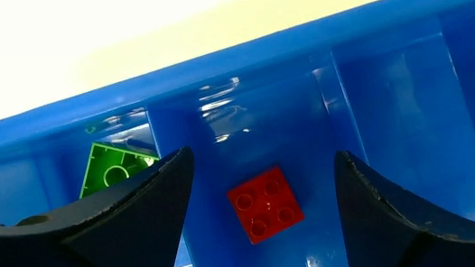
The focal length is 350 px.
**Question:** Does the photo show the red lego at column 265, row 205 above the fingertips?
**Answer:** No.

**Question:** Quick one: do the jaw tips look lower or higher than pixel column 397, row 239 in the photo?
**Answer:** The jaw tips are higher in the photo.

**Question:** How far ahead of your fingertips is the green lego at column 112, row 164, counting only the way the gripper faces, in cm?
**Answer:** It's 1.5cm.

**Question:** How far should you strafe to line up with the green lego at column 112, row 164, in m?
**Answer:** Should be 0.081m left.

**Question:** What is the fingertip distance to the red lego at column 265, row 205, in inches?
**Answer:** It's 2.0in.

